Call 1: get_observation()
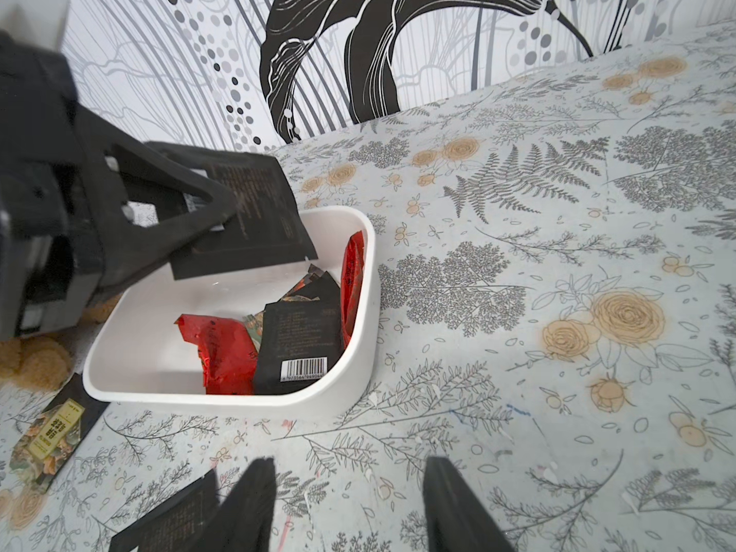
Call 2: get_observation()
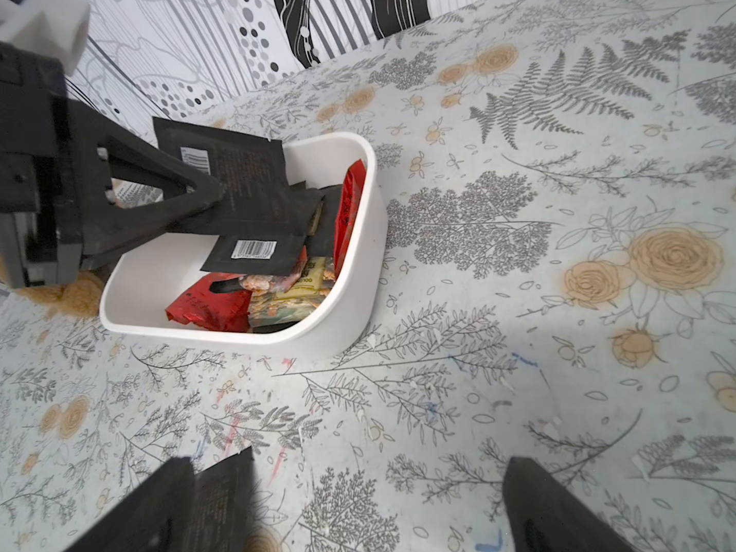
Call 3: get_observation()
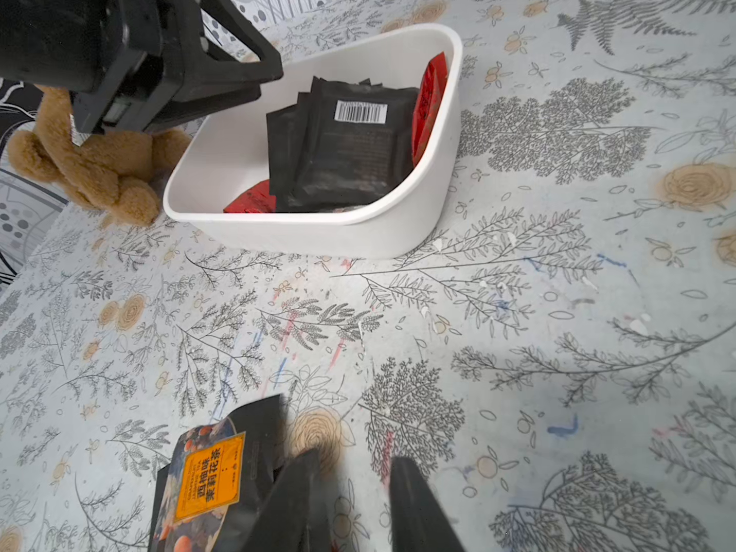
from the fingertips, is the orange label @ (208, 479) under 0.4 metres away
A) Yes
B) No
A) Yes
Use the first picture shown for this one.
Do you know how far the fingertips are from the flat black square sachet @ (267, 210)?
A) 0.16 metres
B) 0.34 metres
A) 0.16 metres
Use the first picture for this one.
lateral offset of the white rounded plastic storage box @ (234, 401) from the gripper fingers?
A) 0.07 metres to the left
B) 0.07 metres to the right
A) 0.07 metres to the left
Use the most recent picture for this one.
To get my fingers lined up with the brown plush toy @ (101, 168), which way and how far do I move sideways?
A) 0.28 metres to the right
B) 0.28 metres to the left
B) 0.28 metres to the left
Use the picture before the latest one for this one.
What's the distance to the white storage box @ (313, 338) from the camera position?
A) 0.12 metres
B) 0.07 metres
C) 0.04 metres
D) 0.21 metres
D) 0.21 metres
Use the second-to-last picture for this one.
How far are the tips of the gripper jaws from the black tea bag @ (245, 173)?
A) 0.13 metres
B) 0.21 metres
B) 0.21 metres
